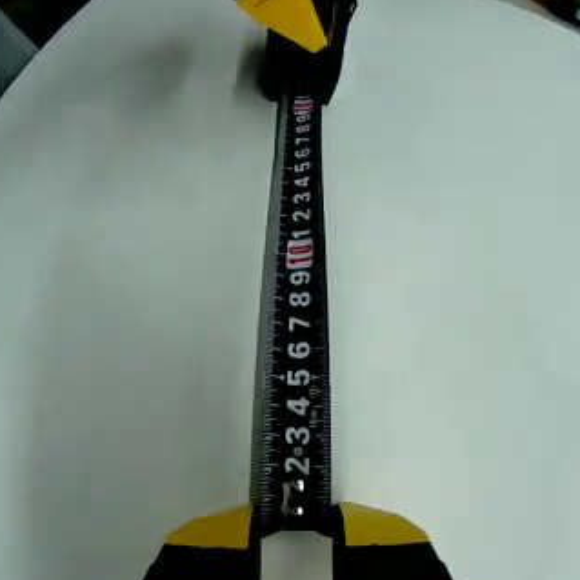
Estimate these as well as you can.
- sensor-to-tape measure distance: 0.12 m
